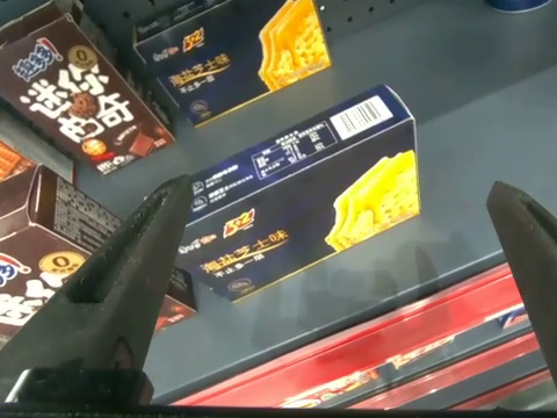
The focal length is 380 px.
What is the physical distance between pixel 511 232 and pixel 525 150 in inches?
8.84

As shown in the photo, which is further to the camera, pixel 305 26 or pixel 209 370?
pixel 305 26

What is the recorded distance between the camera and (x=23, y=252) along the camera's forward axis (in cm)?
19.6

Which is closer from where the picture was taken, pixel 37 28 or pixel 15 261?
pixel 15 261

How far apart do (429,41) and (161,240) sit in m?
0.377

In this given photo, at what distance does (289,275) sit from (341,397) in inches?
16.80

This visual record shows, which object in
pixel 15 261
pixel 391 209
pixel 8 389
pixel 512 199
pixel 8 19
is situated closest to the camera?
pixel 8 389

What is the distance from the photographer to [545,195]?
0.855 ft

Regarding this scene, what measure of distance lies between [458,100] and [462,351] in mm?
463

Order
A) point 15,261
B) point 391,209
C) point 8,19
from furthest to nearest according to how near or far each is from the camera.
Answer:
point 8,19, point 391,209, point 15,261

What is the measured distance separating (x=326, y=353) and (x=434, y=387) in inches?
18.72

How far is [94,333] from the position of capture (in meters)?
0.074

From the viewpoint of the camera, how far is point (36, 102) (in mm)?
343

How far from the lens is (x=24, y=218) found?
0.185 metres

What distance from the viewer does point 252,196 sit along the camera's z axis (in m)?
0.212

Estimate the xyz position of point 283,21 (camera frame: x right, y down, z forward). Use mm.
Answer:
(6, -174, 354)

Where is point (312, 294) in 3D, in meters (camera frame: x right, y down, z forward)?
(0.027, 0.064, 0.284)

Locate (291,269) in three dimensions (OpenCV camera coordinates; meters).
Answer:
(0.011, 0.046, 0.290)

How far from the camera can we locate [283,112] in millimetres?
393

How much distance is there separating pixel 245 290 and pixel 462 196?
0.598 feet

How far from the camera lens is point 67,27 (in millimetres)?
307

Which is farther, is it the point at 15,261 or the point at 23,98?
the point at 23,98

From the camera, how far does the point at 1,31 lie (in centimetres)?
31.1
